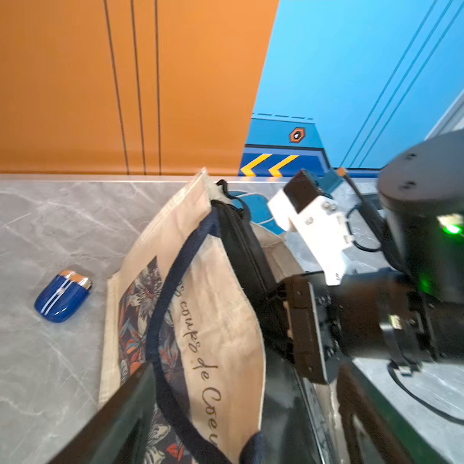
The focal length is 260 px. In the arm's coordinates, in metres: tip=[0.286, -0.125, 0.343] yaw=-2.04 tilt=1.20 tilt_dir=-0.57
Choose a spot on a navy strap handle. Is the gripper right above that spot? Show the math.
Navy strap handle: at (208, 229)
Spot straight below the gripper: (206, 422)
Offset right in the image ≈ -0.018 m
Offset up in the image ≈ 0.126 m
Image right, in the arm's axes = (cos(yaw), sin(yaw)) = (cos(-2.04), sin(-2.04)) = (-0.452, -0.892)
Image up, in the arm's axes = (-sin(yaw), cos(yaw)) = (0.892, -0.452)
Move = offset right * image right + offset up * image up = -0.018 * (-0.452, -0.892) + 0.126 * (0.892, -0.452) = (0.121, -0.041) m
New position = tip + move = (0.286, -0.125) + (0.121, -0.041) = (0.407, -0.166) m
Length of the move = sqrt(0.121^2 + (-0.041)^2) = 0.128 m
Lined up (within 0.02 m)? 0.128 >= 0.02, so no
